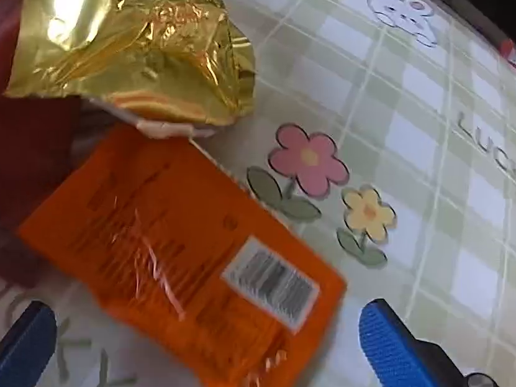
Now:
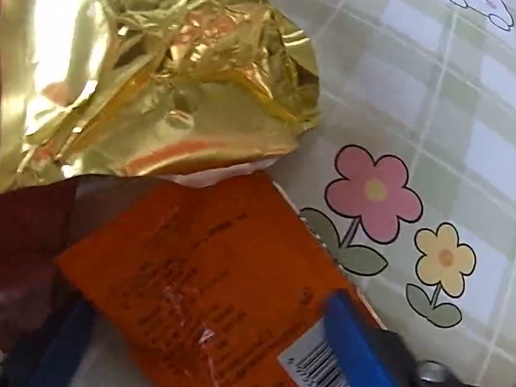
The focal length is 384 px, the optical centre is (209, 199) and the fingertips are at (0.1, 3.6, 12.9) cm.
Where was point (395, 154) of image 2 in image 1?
[325, 133]
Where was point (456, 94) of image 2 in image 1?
[379, 92]
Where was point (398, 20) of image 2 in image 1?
[332, 33]
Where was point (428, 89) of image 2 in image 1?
[354, 86]
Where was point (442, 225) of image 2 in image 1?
[365, 187]
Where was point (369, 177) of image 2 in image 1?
[304, 148]
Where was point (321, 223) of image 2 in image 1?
[265, 180]
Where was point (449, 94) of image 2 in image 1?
[373, 92]
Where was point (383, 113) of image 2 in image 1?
[315, 102]
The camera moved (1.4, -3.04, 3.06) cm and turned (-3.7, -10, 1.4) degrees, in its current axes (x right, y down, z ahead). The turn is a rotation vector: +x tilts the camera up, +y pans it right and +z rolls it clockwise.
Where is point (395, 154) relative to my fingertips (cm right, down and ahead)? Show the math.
Match in image 1: (325, 133)
Lens distortion: significant, but it mostly cancels in the depth
With the camera's turn undone = (325, 133) rotated by (3.7, 10, -1.4) degrees = (403, 97)
Parallax in y = 97 - 154 = -57 px
Pixels from centre = 97 - 199 = -102 px
Depth = (focal length × move down - pixels from centre × move ahead) / parallax = (384 × (-3.04) - (-102) × 3.06) / (-57) = (-1167.36 - (-312.12)) / (-57) = -855.24 / (-57) = 15.0 cm
Right of the camera ≈ 8.0 cm
Down from the camera ≈ -1.9 cm
Offset = (right, down, depth) - fingertips = (8.0, -1.9, 15.0) - (0.1, 3.6, 12.9) = (7.9, -5.5, 2.1) cm
Would closing now pinch that exact spot? no
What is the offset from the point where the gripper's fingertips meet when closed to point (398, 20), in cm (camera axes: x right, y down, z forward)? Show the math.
Match in image 1: (332, 33)
Lens distortion: too large to triangulate
Estimated depth ≈ 18.2 cm
Right of the camera ≈ 10.8 cm
Down from the camera ≈ -10.2 cm
Offset = (right, down, depth) - fingertips = (10.8, -10.2, 18.2) - (0.1, 3.6, 12.9) = (10.7, -13.8, 5.3) cm
Would closing now pinch that exact spot? no
